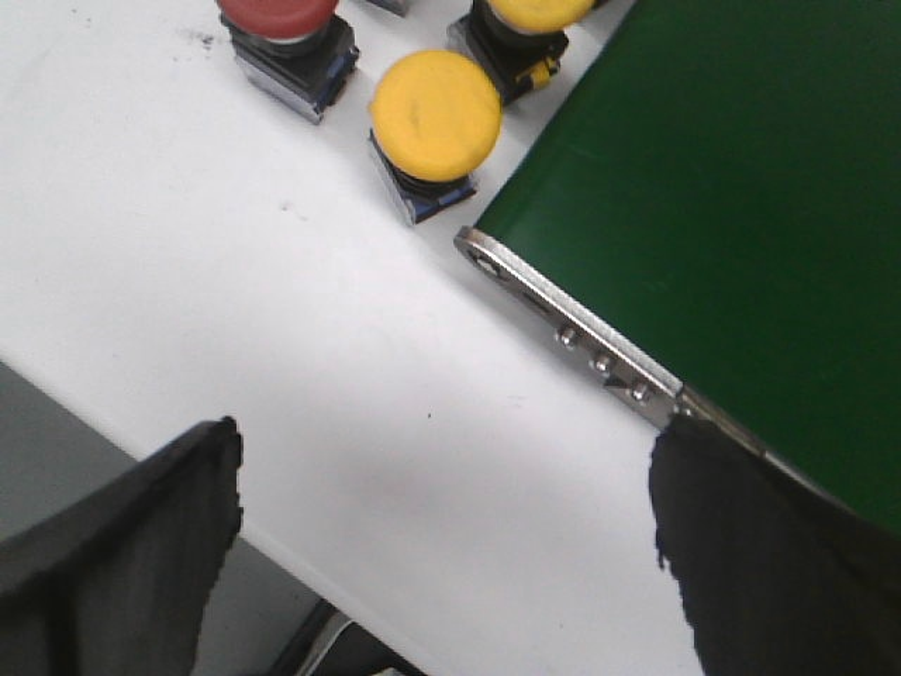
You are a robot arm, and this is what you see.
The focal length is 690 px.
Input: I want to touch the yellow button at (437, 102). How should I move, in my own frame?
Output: 0.2 centimeters to the left, 5.7 centimeters up, 11.3 centimeters forward
